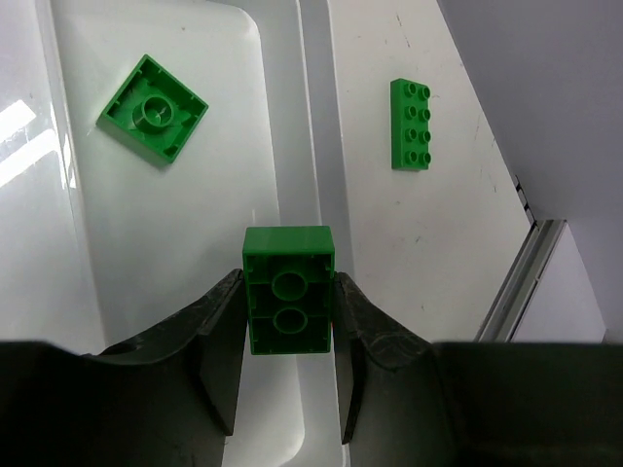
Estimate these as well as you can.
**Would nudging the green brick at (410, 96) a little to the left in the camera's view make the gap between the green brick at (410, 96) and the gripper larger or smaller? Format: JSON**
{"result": "smaller"}

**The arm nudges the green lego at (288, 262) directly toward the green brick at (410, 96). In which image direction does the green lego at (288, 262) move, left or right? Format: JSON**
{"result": "right"}

